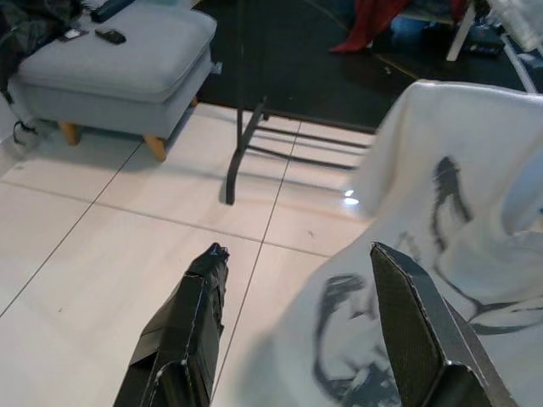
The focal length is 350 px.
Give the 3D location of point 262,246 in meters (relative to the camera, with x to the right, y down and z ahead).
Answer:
(-0.028, 0.116, 0.916)

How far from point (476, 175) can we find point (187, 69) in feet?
2.813

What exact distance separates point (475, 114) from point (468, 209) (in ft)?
0.287

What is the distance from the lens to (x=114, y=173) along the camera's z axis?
1041 mm

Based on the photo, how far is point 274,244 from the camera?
3.026 ft

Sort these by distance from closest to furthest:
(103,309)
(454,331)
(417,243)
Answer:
(454,331) → (417,243) → (103,309)

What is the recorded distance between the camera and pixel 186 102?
104.3cm

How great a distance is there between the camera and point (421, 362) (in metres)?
0.072

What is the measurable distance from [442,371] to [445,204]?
0.308m

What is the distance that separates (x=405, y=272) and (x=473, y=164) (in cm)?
27.5

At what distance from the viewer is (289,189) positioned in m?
1.051

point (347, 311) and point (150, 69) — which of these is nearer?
point (347, 311)

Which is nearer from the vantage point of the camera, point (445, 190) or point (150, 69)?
point (445, 190)

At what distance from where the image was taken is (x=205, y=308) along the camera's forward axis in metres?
0.080

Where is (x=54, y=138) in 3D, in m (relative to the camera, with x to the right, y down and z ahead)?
(-0.724, -0.215, 1.125)

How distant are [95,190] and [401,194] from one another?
906mm

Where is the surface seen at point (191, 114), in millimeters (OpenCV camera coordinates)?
(-304, -331, 1265)

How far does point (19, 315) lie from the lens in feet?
2.470

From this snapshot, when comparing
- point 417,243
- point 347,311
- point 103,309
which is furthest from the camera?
point 103,309

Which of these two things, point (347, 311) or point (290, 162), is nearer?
point (347, 311)

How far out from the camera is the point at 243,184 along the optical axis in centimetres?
105.1

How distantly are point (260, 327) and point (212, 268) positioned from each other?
0.737 m

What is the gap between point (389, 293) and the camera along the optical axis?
9.2 centimetres
